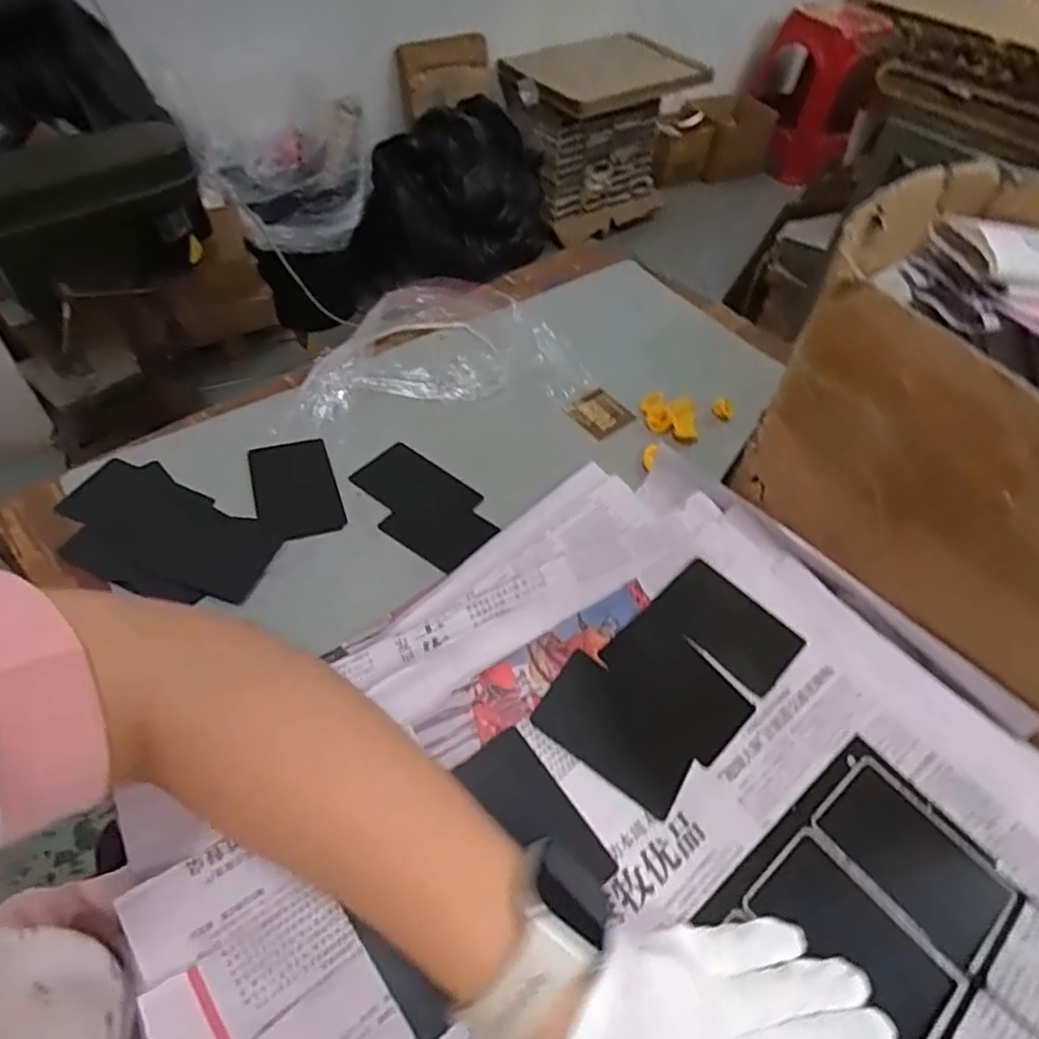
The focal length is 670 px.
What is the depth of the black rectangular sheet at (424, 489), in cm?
48.3
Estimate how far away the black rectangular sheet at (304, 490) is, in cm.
46.8
